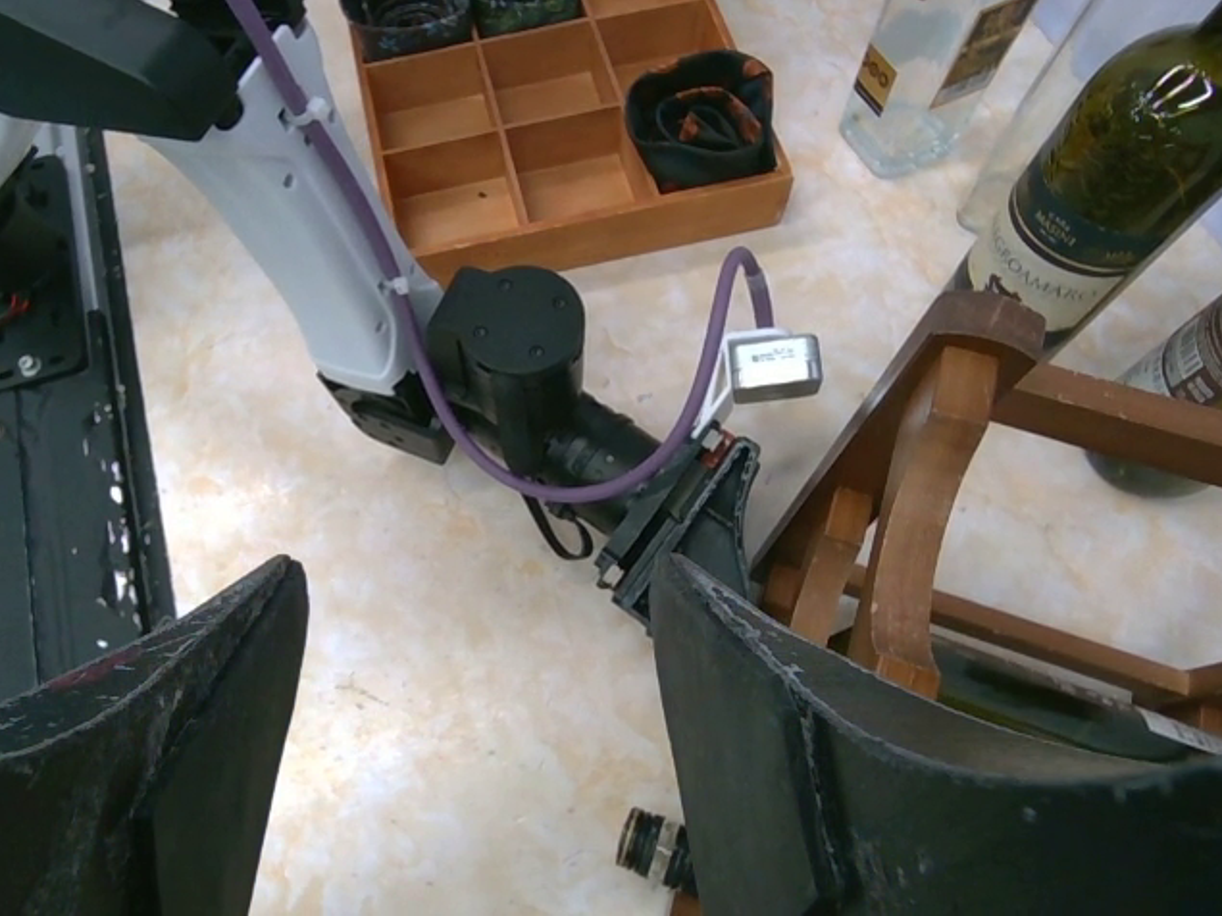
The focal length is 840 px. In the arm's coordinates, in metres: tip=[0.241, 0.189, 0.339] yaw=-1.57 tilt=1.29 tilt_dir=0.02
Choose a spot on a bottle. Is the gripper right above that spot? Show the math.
Bottle: at (1171, 122)
Where the gripper would land: (518, 749)
Gap right in the image ≈ 0.276 m
Gap up in the image ≈ 0.227 m
Image right, in the arm's axes = (cos(yaw), sin(yaw)) = (cos(-1.57), sin(-1.57)) = (0.001, -1.000)
Image up, in the arm's axes = (-sin(yaw), cos(yaw)) = (1.000, 0.001)
Move = gap right × image right + gap up × image up = 0.276 × (0.001, -1.000) + 0.227 × (1.000, 0.001) = (0.227, -0.276) m
Goal = tip + move = (0.241, 0.189) + (0.227, -0.276) = (0.468, -0.087) m
Distance to move = √(0.227² + (-0.276)²) = 0.357 m
Lined up (within 0.02 m)? 0.357 ≥ 0.02, so no
